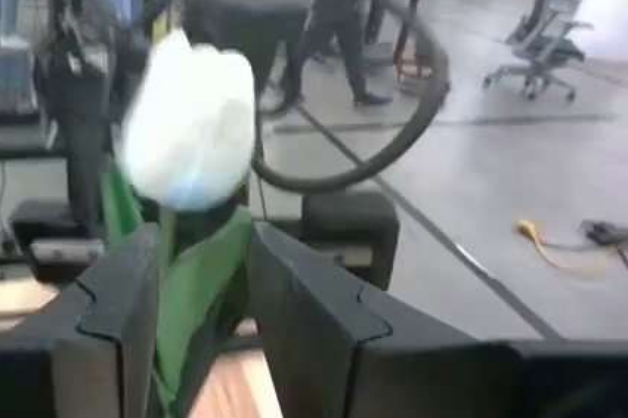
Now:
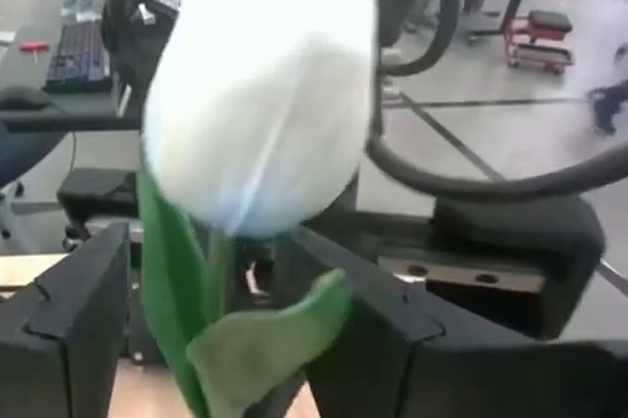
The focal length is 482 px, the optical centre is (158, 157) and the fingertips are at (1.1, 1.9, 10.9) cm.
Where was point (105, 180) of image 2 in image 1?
[51, 206]
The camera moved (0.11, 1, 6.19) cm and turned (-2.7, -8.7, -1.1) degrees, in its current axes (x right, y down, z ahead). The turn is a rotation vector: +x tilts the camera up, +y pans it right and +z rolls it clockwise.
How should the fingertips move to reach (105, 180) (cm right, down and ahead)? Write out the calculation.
Match in image 1: (51, 206)
Lens distortion: too large to triangulate
Estimated depth ≈ 21.9 cm
Right of the camera = (x − centre x) × depth / focal length = (105 − 158) × 21.9 / 482 = -2.4 cm
Down from the camera = (y − centre y) × depth / focal length = (180 − 157) × 21.9 / 482 = 1.0 cm
From the fingertips = (right, down, depth) − fingertips = (-2.4, 1.0, 21.9) − (1.1, 1.9, 10.9) = (-3.5, -0.9, 11.0) cm
Between the fingers? no
